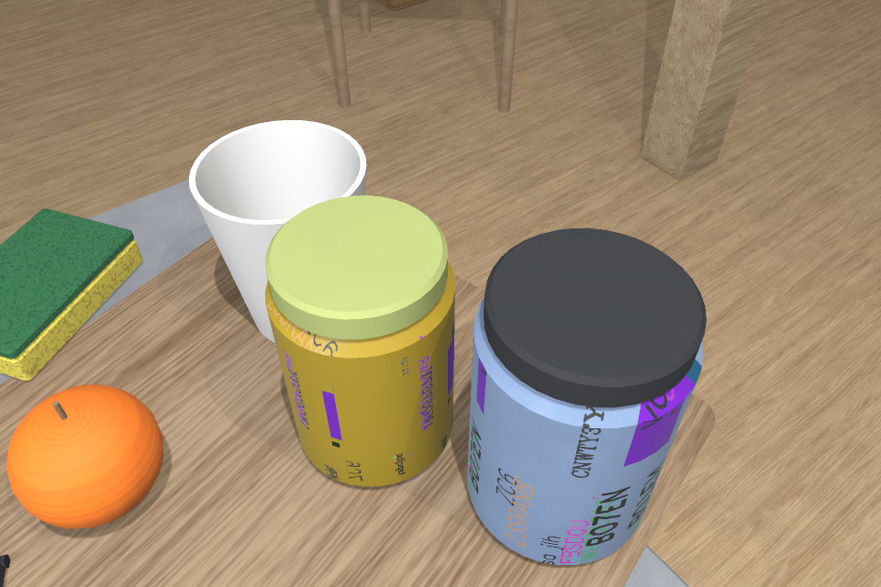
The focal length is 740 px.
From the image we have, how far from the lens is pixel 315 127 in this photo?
1.267 feet

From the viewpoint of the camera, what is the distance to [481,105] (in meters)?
1.753

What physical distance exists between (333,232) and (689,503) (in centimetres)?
88.4

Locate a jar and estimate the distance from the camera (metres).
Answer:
(578, 390), 0.235 metres

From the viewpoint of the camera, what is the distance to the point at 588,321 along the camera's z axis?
24.9 centimetres

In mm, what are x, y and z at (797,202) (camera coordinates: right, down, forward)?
(725, -185, 1491)

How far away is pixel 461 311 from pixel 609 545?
0.537ft

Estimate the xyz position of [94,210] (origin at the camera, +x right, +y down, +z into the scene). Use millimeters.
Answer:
(-697, -167, 1478)

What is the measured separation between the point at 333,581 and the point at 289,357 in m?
0.103

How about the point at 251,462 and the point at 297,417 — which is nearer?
the point at 297,417

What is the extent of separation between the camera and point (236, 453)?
0.362 meters

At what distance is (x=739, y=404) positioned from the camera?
1.141m

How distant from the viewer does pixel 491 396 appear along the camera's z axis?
0.264 m

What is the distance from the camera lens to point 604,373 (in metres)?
0.233

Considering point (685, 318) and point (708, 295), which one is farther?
point (708, 295)

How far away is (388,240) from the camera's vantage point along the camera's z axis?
292 millimetres

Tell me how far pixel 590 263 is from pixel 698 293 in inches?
1.53

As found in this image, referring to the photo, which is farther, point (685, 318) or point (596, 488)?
point (596, 488)
